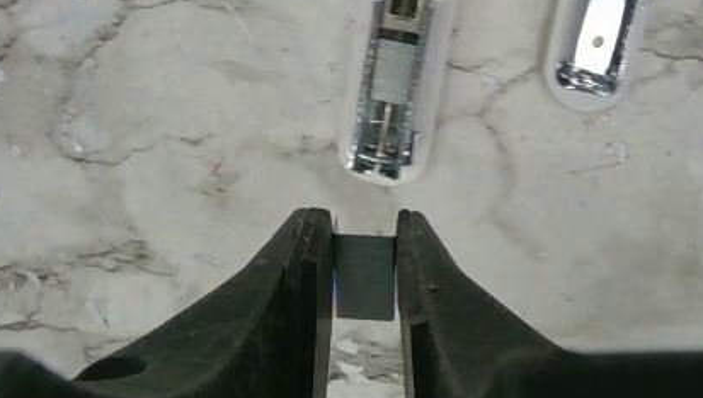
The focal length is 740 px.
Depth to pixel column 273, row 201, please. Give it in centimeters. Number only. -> 26.0
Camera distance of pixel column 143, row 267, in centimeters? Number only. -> 27.6
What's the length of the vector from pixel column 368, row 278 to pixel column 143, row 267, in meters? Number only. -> 0.147
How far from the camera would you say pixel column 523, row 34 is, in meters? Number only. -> 0.230
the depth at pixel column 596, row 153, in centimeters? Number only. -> 23.8
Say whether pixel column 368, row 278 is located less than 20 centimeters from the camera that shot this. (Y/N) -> Y
